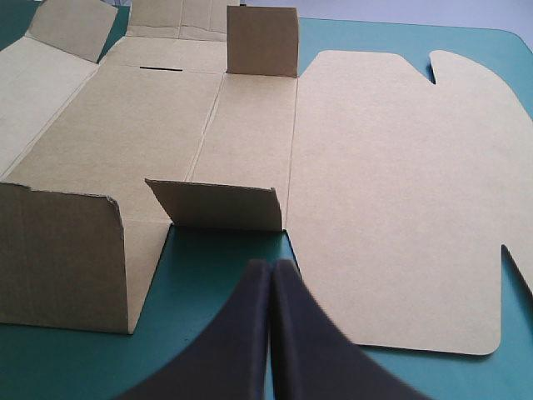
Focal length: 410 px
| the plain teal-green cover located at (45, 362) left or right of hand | left |
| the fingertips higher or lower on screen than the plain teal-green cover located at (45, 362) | higher |
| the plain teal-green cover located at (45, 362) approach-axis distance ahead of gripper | 10.4 centimeters |
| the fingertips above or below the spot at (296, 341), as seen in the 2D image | above |
